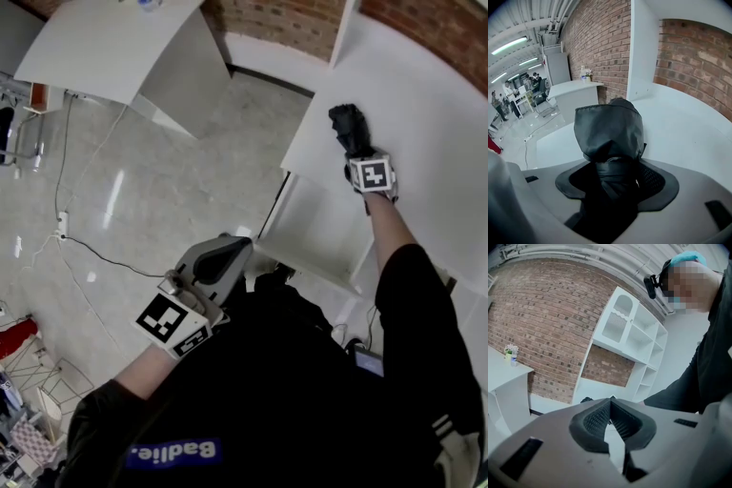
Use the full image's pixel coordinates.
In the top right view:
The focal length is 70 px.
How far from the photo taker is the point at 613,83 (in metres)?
0.739

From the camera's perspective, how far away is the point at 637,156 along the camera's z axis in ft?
0.287

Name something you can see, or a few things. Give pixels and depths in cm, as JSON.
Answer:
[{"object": "umbrella", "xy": [608, 131], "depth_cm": 7.9}]

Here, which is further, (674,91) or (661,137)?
(674,91)

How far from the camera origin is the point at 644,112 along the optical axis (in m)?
0.248

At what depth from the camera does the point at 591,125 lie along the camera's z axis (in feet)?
0.261

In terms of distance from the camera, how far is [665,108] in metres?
0.287

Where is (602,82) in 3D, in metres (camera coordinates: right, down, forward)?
(-0.102, -0.506, 0.879)

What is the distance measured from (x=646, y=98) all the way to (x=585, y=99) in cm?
65.7

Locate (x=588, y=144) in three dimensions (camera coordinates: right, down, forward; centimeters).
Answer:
(-2.5, 2.6, 7.9)

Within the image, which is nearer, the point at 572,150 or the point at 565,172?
the point at 565,172

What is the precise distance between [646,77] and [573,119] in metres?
0.828

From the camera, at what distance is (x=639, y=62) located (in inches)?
9.05

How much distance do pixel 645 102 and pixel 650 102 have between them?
2.9 cm

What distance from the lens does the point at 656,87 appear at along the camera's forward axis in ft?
1.181

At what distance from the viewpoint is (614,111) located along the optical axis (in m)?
0.083

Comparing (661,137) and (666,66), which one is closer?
(661,137)

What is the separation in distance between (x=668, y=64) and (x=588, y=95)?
30.70 inches
